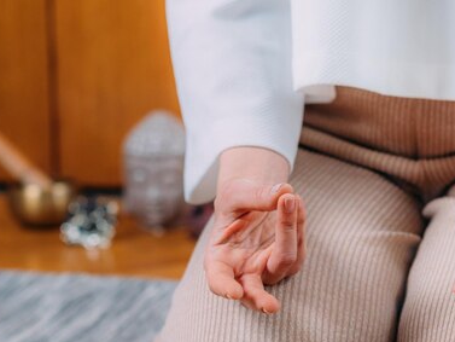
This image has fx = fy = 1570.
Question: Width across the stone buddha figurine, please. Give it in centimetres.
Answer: Roughly 10 cm

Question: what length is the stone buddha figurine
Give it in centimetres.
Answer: Roughly 20 cm

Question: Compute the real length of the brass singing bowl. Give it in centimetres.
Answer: Roughly 11 cm

